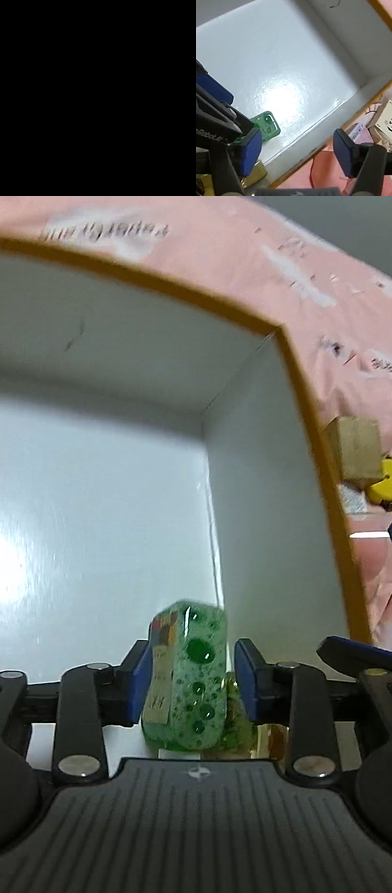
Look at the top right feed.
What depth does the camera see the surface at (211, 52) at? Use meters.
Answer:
It's about 0.279 m away.
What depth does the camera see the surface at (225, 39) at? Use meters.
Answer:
It's about 0.289 m away.
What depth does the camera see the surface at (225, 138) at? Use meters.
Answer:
It's about 0.115 m away.
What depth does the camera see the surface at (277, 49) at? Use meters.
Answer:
It's about 0.308 m away.
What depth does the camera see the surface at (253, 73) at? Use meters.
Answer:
It's about 0.289 m away.
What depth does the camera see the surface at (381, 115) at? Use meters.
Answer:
It's about 0.312 m away.
